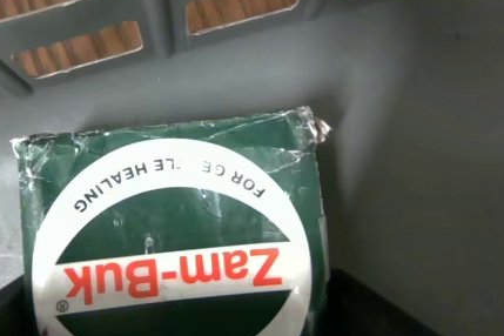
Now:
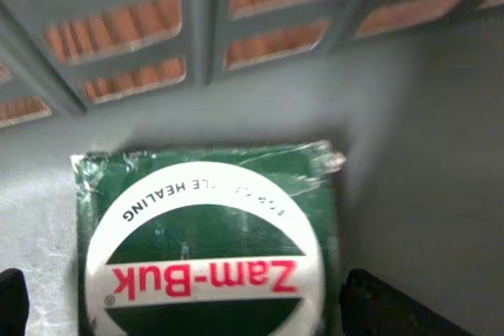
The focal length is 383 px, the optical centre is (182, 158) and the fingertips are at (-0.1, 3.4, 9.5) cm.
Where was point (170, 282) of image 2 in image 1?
[133, 280]
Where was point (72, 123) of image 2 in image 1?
[17, 105]
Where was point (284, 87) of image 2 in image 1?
[266, 56]
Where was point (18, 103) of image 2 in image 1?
out of view
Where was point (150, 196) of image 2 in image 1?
[106, 182]
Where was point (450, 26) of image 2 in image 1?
out of view
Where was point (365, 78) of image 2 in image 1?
[361, 41]
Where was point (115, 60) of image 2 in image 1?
[46, 20]
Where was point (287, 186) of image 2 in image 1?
[264, 161]
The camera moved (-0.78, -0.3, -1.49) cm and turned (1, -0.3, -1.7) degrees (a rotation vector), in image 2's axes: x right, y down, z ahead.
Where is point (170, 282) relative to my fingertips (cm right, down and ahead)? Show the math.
Same point in image 1: (133, 280)
Lens distortion: small
Without the rotation = (133, 280) rotated by (-1, 0.3, 1.7) degrees = (131, 286)
Parallax in x = 131 - 170 = -39 px
Pixels from centre = 131 - 182 = -51 px
Depth = (focal length * move right - pixels from centre * move ahead) / parallax = (383 * (-0.78) - (-51) * (-1.49)) / (-39) = (-298.74 - 75.99) / (-39) = -374.73 / (-39) = 9.6 cm
Right of the camera = (x - centre x) * depth / focal length = (170 - 182) * 9.6 / 383 = -0.3 cm
Down from the camera = (y - centre y) * depth / focal length = (282 - 158) * 9.6 / 383 = 3.1 cm
Offset = (right, down, depth) - fingertips = (-0.3, 3.1, 9.6) - (-0.1, 3.4, 9.5) = (-0.2, -0.3, 0.1) cm
Between the fingers? yes
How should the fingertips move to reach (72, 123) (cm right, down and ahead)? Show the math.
Same point in image 1: (17, 105)
Lens distortion: small
Without the rotation = (17, 105) rotated by (-1, 0.3, 1.7) degrees = (21, 107)
Parallax in x = 21 - 72 = -51 px
Pixels from centre = 21 - 182 = -161 px
Depth = (focal length * move right - pixels from centre * move ahead) / parallax = (383 * (-0.78) - (-161) * (-1.49)) / (-51) = (-298.74 - 239.89) / (-51) = -538.63 / (-51) = 10.6 cm
Right of the camera = (x - centre x) * depth / focal length = (72 - 182) * 10.6 / 383 = -3.0 cm
Down from the camera = (y - centre y) * depth / focal length = (123 - 158) * 10.6 / 383 = -1.0 cm
Offset = (right, down, depth) - fingertips = (-3.0, -1.0, 10.6) - (-0.1, 3.4, 9.5) = (-2.9, -4.4, 1.1) cm
Between the fingers? no
